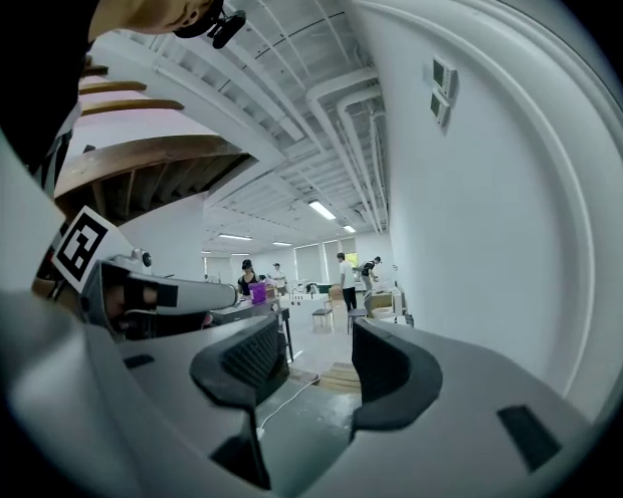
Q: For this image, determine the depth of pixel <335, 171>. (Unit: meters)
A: ~2.247 m
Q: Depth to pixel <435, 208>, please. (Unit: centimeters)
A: ~57.7 cm
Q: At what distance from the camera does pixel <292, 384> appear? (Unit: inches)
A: ~46.3 in
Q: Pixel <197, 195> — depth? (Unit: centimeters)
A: ~203.6 cm
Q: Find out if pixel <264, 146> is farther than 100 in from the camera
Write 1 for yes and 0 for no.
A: 0
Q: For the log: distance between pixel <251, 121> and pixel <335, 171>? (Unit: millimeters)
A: ~1458 mm
